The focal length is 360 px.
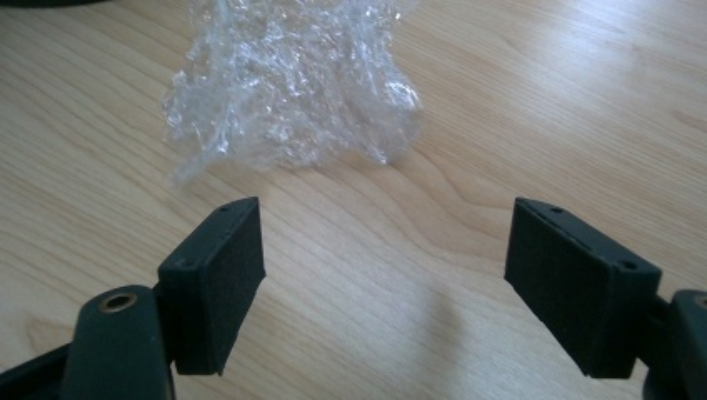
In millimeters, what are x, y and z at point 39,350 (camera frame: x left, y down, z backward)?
(100, 49, -115)

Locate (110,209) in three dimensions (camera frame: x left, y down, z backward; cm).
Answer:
(9.3, 0.4, -13.9)

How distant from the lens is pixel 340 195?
14.7cm

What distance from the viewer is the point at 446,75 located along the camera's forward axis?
0.603 ft

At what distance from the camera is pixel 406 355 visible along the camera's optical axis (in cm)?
12.1

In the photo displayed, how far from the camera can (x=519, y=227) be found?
0.09 meters

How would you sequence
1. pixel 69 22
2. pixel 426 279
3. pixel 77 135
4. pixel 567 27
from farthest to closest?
pixel 567 27, pixel 69 22, pixel 77 135, pixel 426 279

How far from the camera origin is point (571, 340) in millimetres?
76

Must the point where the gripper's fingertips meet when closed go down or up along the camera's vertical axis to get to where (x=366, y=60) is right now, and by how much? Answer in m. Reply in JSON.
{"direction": "up", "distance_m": 0.070}

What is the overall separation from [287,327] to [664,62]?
0.24 m

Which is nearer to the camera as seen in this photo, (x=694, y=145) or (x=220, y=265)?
(x=220, y=265)

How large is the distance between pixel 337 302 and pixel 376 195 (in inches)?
1.80

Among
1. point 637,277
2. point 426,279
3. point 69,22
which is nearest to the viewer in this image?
point 637,277

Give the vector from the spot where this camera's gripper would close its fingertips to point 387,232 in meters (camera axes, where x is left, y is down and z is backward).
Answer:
(-0.005, 0.006, -0.029)

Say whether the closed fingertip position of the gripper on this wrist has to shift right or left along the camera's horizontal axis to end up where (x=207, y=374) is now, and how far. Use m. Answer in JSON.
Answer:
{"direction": "left", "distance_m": 0.037}

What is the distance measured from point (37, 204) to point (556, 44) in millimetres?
259

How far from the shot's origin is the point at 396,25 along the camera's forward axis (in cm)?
20.1

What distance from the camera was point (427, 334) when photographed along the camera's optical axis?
124mm

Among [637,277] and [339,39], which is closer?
[637,277]

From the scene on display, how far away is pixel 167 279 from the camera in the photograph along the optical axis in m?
0.06

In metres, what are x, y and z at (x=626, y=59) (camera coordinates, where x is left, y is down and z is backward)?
(-0.151, -0.078, -0.199)

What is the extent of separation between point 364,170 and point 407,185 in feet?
0.06

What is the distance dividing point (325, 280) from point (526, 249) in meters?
0.07

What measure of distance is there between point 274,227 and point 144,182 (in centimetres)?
5.7

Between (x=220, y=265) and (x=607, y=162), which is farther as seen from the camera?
(x=607, y=162)

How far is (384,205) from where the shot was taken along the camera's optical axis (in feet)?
0.48

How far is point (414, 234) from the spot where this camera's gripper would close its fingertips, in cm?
3.4
